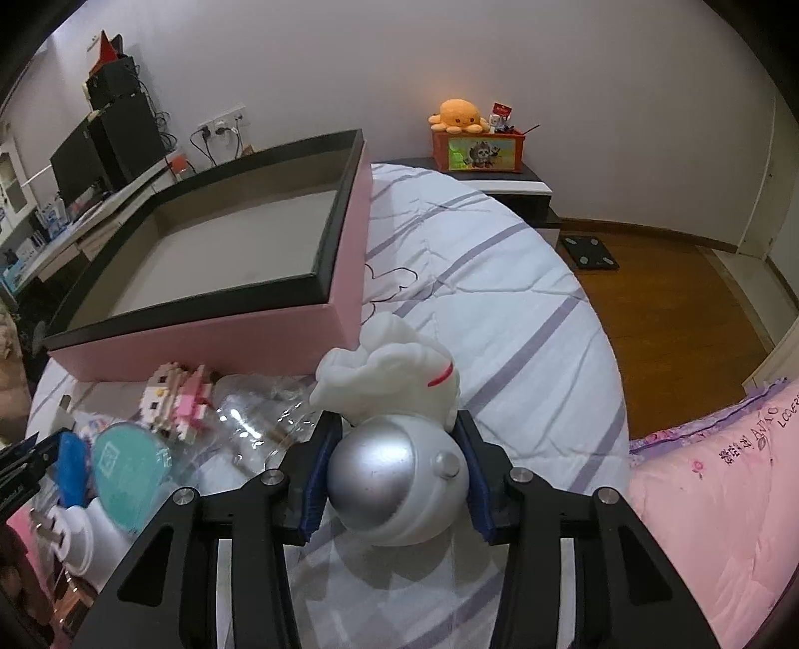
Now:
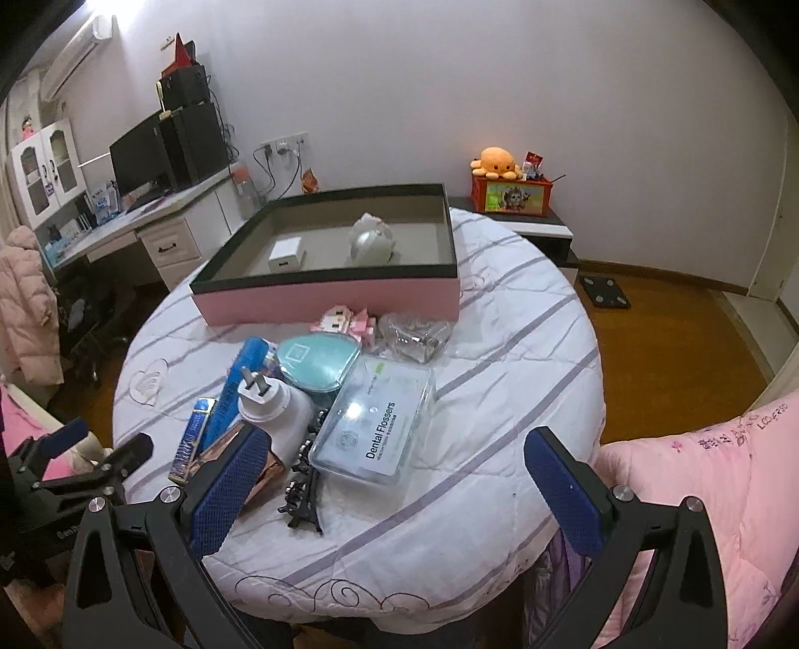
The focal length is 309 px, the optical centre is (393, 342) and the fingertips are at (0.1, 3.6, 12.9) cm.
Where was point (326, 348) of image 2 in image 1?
[133, 458]
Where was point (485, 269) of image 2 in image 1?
[421, 255]
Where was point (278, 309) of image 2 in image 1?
[124, 364]
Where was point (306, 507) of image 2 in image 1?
out of view
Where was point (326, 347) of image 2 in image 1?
[133, 456]
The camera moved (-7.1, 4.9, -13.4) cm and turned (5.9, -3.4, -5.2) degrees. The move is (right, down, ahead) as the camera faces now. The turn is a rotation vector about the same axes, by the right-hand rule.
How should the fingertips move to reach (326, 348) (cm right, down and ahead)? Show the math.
Match in image 1: (133, 458)
Lens distortion: too large to triangulate
Depth by eye ~ 23.3 cm
Right of the camera = (x - centre x) * depth / focal length = (326 - 393) * 23.3 / 309 = -5.1 cm
Down from the camera = (y - centre y) * depth / focal length = (348 - 342) * 23.3 / 309 = 0.5 cm
From the fingertips = (right, down, depth) - fingertips = (-5.1, 0.5, 23.3) - (0.1, 3.6, 12.9) = (-5.2, -3.1, 10.4) cm
Between the fingers? no
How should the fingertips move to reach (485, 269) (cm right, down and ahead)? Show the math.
Match in image 1: (421, 255)
Lens distortion: too large to triangulate
Depth by eye ~ 33.3 cm
Right of the camera ~ 10.5 cm
Down from the camera ~ -8.2 cm
From the fingertips = (right, down, depth) - fingertips = (10.5, -8.2, 33.3) - (0.1, 3.6, 12.9) = (10.4, -11.8, 20.4) cm
Between the fingers? no
